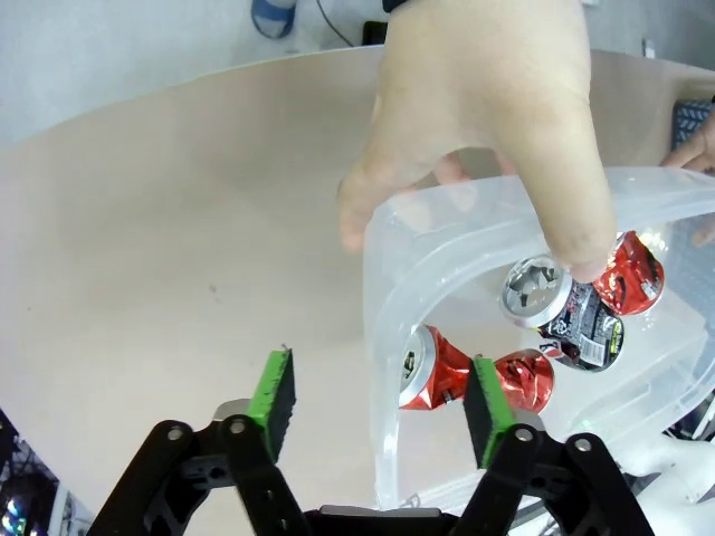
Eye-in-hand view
The difference in camera distance, the spot at (65, 102) minus the spot at (63, 480), is 0.391 m.
From the look of it, the spot at (293, 471) is 0.465 m from the camera.
Relative to the camera, the spot at (18, 372) sits at a depth of 0.311 m.
The image puts the spot at (32, 412) at a depth of 0.335 m.
The camera is separated from the spot at (94, 143) by 0.254 m.
